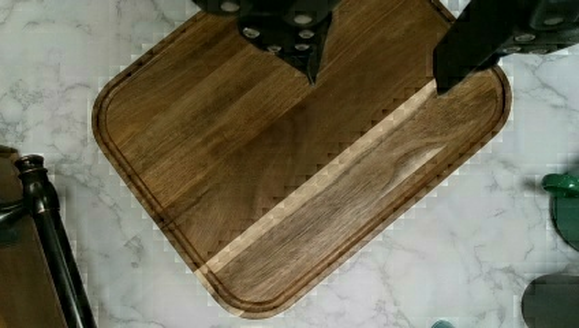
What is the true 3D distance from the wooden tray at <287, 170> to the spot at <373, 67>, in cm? about 14.3 cm
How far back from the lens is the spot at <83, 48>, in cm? about 48.5 cm
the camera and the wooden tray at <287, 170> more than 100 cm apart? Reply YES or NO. NO
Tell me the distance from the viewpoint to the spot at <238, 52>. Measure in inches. about 18.1 in
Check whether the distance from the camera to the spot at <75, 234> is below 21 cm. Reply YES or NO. NO
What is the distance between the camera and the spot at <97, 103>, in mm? about 471 mm
